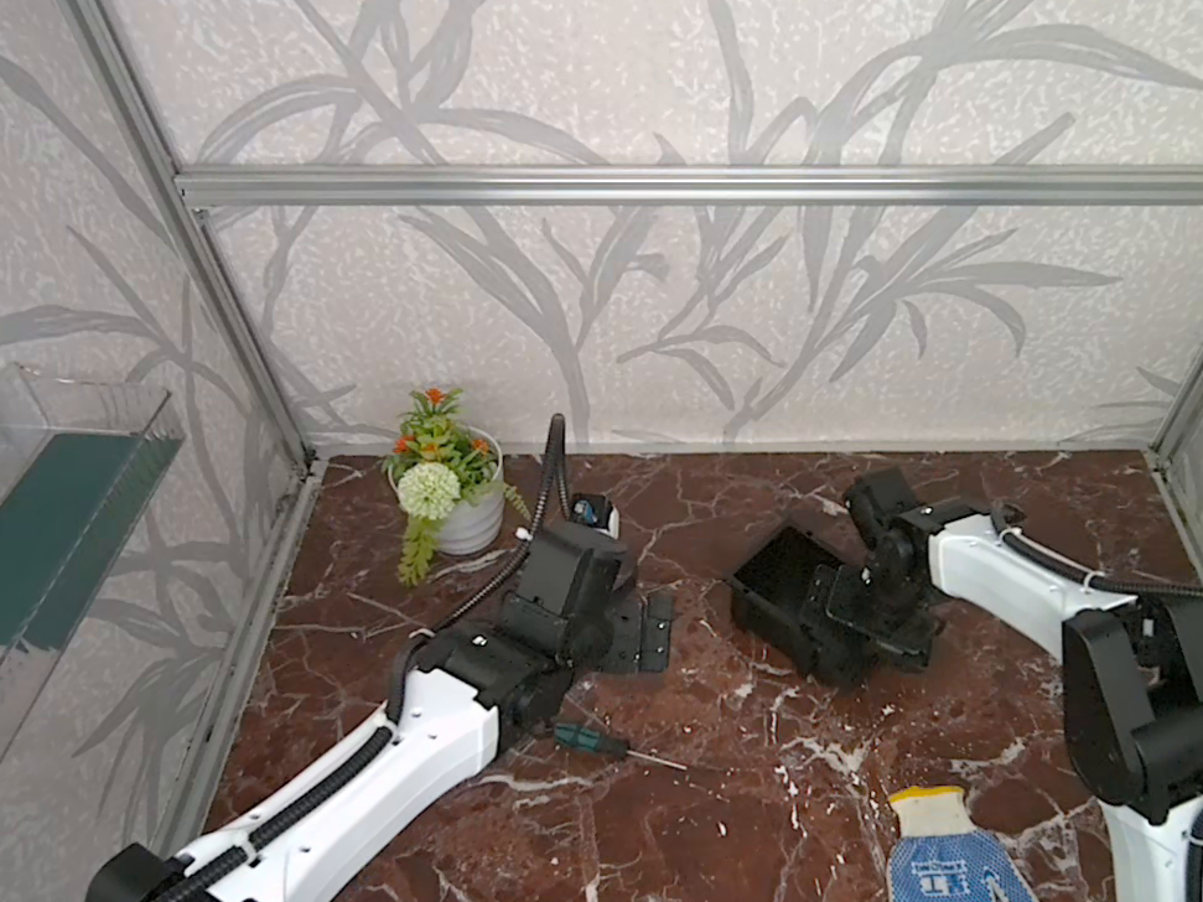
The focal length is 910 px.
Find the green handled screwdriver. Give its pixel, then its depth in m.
(581, 735), 0.943 m
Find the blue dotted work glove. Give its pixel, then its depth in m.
(952, 886), 0.863 m
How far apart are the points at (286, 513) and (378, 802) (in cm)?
85.1
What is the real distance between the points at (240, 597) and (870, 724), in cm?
78.2
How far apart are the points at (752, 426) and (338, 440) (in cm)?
57.3
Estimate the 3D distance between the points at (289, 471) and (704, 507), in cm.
58.3
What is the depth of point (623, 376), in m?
1.191
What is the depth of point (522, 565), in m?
0.643
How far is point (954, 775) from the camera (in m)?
0.946
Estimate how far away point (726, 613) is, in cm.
106.2
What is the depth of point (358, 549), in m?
1.133
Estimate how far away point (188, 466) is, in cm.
103.0
